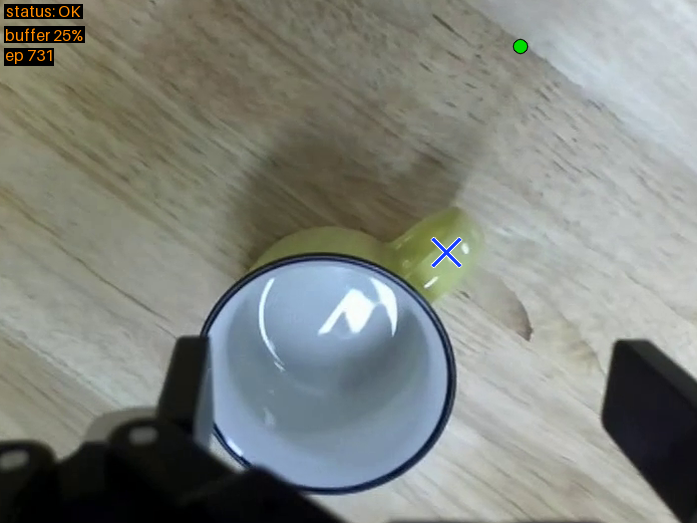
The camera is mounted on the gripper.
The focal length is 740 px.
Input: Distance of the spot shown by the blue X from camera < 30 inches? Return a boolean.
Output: true
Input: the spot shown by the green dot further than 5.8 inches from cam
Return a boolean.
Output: true
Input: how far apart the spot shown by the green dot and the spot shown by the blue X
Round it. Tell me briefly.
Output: It comes to 4 inches.
